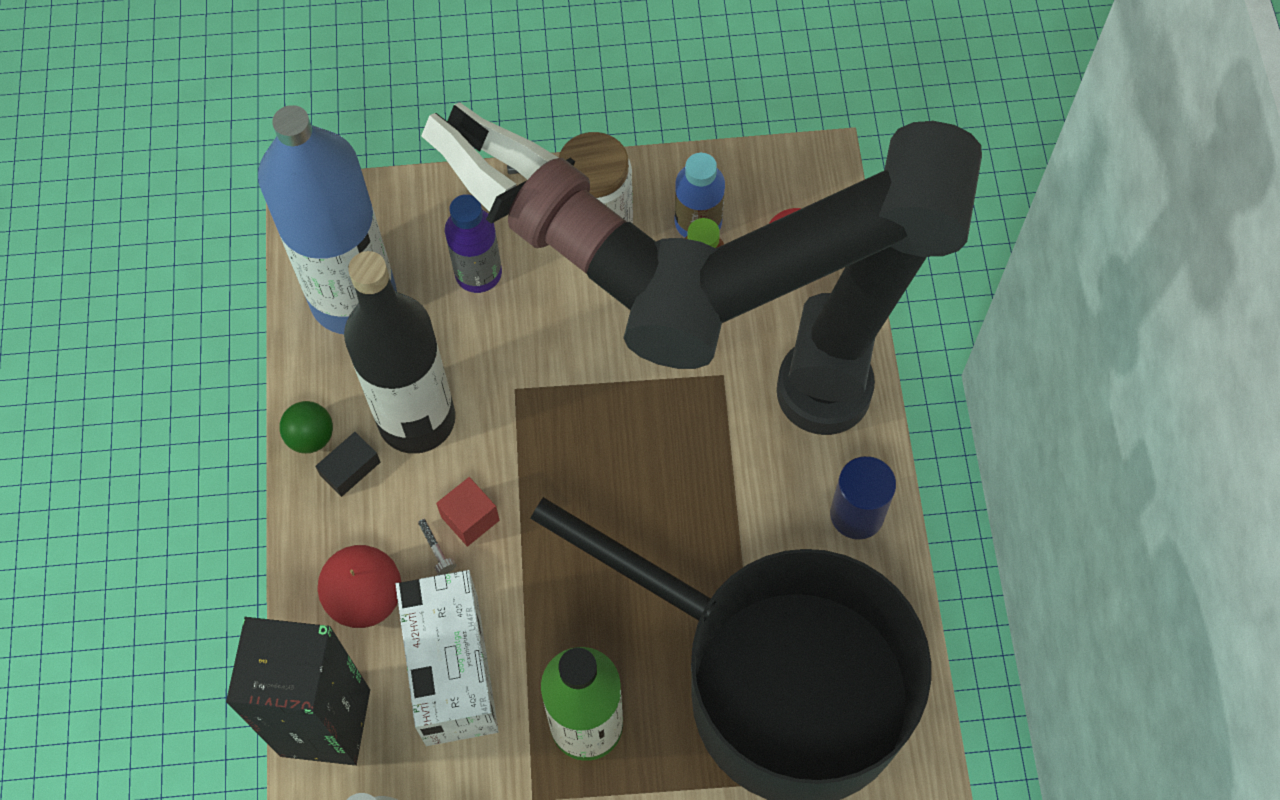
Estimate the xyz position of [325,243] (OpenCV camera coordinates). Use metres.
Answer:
(-0.279, -0.139, 1.465)

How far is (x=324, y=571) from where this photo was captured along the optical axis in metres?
1.47

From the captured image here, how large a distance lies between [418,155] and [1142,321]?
1.28 meters

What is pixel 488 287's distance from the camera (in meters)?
1.64

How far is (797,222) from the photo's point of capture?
1.23 m

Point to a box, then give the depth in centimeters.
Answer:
(299, 690), 127.7 centimeters

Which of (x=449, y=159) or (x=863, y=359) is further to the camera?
(x=863, y=359)

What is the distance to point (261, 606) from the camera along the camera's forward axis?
7.331 ft

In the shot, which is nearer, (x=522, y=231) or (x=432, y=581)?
(x=522, y=231)

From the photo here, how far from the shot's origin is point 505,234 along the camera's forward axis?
1675mm

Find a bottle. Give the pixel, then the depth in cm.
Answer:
(472, 245), 156.6 cm

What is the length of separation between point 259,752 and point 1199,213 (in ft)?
4.50

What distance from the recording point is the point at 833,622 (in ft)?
4.93

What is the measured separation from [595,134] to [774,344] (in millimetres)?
269

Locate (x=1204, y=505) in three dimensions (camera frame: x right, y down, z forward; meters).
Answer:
(0.501, 0.094, 1.466)

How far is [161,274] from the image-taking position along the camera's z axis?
8.016ft

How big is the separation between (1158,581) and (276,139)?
0.93m

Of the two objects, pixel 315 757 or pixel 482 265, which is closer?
pixel 315 757

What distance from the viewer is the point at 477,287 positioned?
163.8 centimetres
